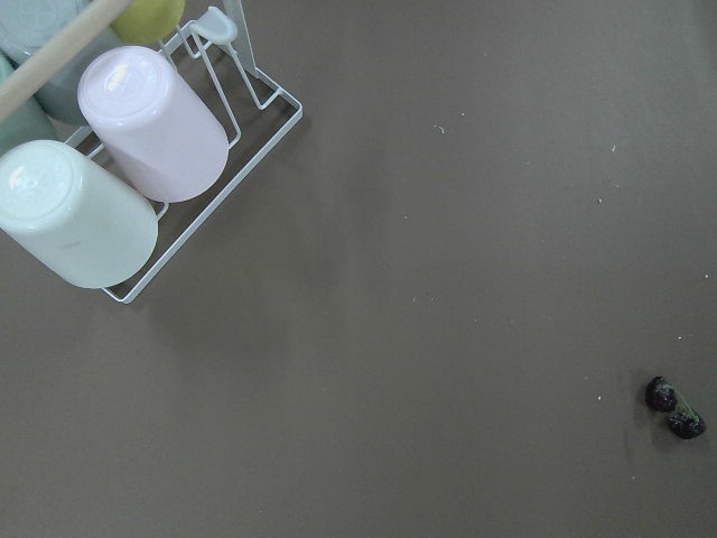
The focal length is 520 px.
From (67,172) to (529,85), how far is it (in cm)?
40.4

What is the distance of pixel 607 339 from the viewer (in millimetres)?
454

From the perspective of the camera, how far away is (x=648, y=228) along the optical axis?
477 mm

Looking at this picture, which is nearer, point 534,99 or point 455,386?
point 455,386

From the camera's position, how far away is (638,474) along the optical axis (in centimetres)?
43.3

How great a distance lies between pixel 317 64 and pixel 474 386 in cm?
32.2

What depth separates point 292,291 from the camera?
441mm

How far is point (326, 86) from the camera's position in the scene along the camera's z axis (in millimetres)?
480

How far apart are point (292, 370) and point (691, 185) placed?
406mm

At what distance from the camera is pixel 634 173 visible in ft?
1.597

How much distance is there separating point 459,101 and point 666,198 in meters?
0.212

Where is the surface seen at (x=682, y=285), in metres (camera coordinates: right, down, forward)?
(0.292, 0.012, 0.469)

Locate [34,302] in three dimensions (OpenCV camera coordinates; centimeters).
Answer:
(-26.4, 2.4, 42.3)

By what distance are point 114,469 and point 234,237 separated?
0.205 meters

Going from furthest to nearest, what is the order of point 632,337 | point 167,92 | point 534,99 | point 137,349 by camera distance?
point 534,99 → point 632,337 → point 137,349 → point 167,92

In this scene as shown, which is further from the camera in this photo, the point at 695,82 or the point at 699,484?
the point at 695,82

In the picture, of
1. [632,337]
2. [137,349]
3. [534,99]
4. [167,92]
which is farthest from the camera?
[534,99]

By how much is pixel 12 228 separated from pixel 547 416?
405 mm

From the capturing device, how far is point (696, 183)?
0.490 m

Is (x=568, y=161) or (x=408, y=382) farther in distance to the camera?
(x=568, y=161)

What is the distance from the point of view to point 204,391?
419 millimetres

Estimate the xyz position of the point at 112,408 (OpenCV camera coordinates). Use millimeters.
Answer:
(-195, 108, 411)

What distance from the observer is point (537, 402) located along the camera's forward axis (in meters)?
0.438
